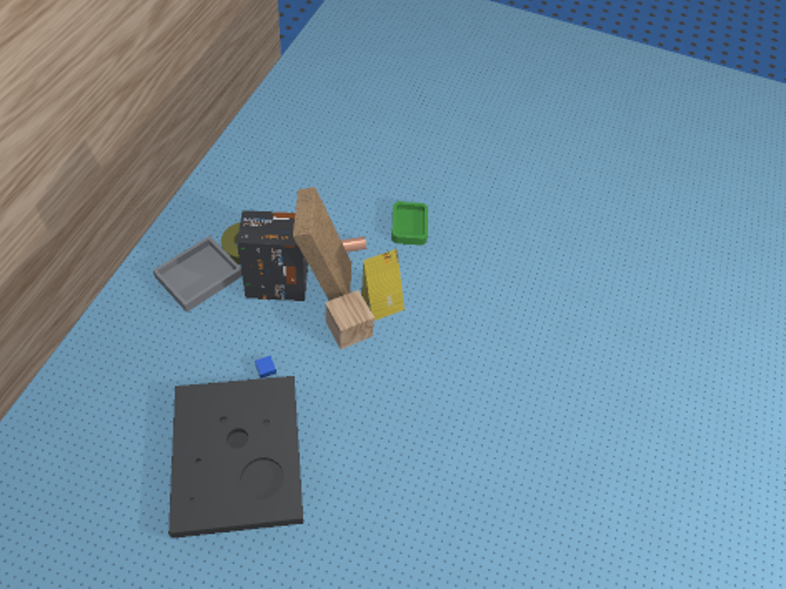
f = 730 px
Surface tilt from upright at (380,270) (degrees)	23
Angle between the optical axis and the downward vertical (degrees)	34
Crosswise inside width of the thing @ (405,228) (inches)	1.8
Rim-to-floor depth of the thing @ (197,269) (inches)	0.6
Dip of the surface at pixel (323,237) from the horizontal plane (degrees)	73
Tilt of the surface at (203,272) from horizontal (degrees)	0
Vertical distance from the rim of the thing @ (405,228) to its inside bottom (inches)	0.5
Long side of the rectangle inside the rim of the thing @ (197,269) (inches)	3.6
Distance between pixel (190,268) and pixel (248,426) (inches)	11.4
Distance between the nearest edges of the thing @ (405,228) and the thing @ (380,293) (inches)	3.5
